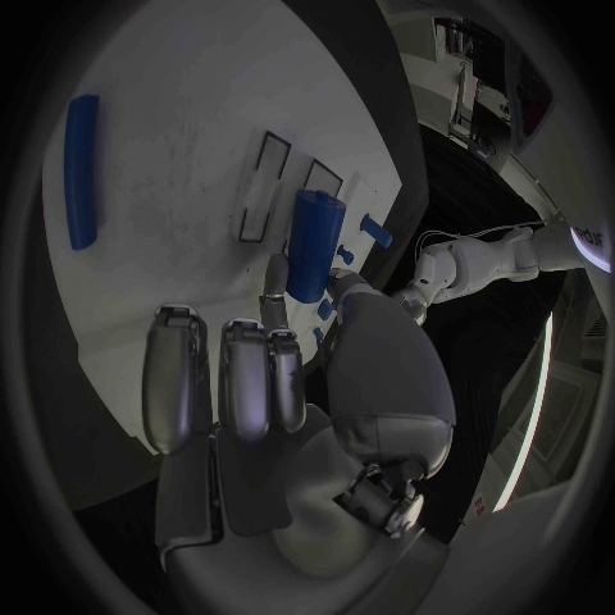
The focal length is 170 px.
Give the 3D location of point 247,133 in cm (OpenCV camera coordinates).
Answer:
(-3.3, -8.3, 8.1)

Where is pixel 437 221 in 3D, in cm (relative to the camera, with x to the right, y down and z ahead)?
(88.3, -45.4, 87.8)

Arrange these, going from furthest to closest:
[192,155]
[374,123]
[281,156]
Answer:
[374,123] → [281,156] → [192,155]

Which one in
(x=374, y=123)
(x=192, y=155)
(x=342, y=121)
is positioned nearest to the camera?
(x=192, y=155)

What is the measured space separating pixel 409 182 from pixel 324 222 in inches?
11.99

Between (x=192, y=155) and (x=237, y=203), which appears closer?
(x=192, y=155)

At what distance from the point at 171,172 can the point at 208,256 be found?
5.3 cm

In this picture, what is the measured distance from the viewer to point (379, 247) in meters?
0.330

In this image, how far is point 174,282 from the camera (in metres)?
0.099

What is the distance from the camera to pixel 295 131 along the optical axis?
9.8cm

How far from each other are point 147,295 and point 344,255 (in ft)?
0.653

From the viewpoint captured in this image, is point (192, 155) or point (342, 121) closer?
point (192, 155)

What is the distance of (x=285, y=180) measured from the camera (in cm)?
10.1

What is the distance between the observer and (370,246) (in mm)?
291

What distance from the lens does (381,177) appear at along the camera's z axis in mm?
197

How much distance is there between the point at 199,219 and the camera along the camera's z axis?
91mm

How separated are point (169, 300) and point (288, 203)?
0.101 meters

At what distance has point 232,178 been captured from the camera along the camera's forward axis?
0.300 ft

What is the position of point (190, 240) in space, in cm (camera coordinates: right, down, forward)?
(-7.2, -3.4, 9.3)

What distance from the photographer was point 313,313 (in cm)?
26.6

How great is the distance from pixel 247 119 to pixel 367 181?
0.158 m

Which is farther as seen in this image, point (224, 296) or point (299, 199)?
point (224, 296)

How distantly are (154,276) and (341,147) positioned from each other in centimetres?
17.1
